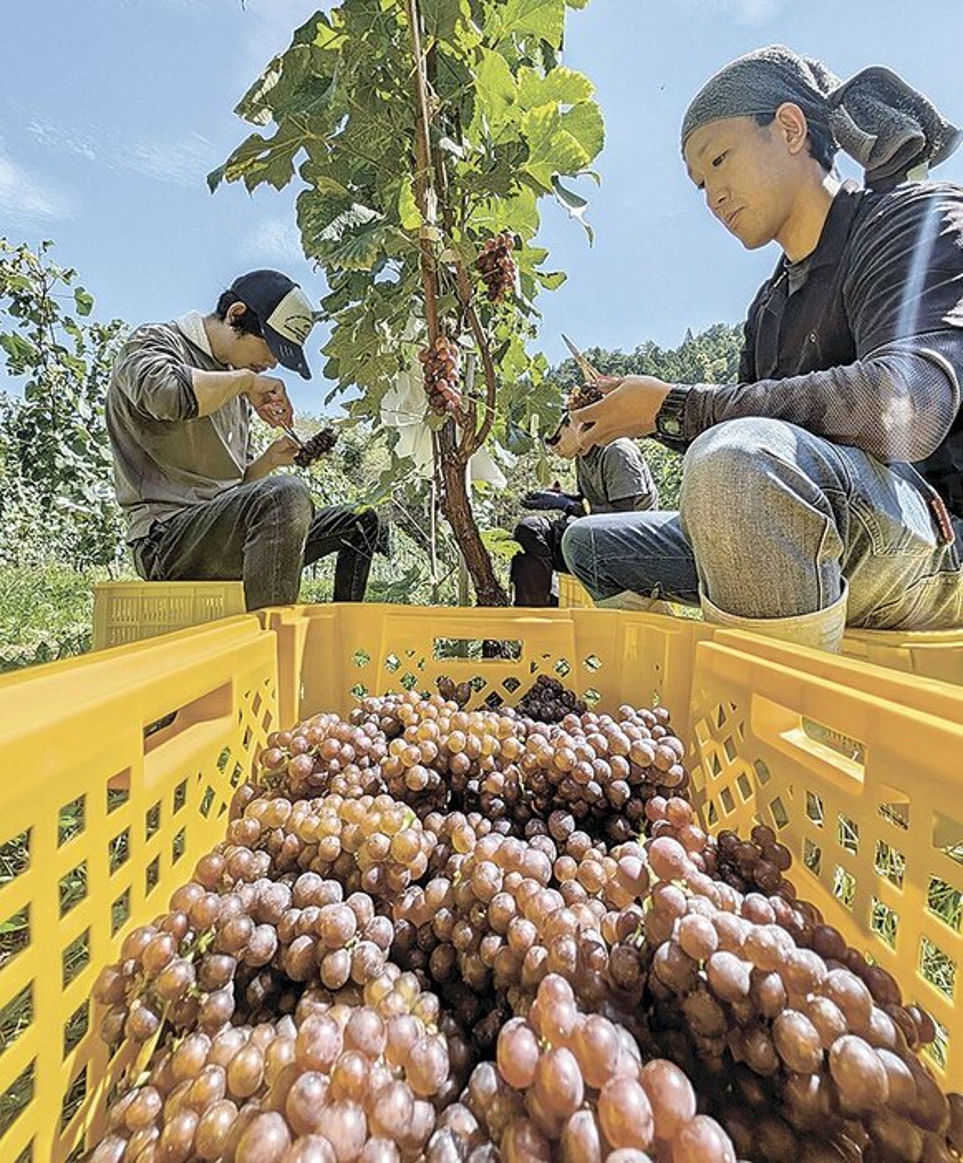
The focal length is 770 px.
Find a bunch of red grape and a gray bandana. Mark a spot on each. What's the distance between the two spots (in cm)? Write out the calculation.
Bunch of red grape: at (441, 375), depth ≈ 116.5 cm
Gray bandana: at (834, 108), depth ≈ 107.2 cm
Difference across the image ≈ 65.1 cm
Depth difference = 116.5 - 107.2 = 9.3 cm
Distance = √(difference across the image² + depth difference²) = √(65.1² + 9.3²) = 65.8 cm
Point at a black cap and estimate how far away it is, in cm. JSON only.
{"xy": [279, 315], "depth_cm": 188.1}
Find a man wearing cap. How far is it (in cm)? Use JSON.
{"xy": [216, 456], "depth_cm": 192.8}
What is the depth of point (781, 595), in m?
0.856
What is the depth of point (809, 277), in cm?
110.1
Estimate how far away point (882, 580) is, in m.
0.956
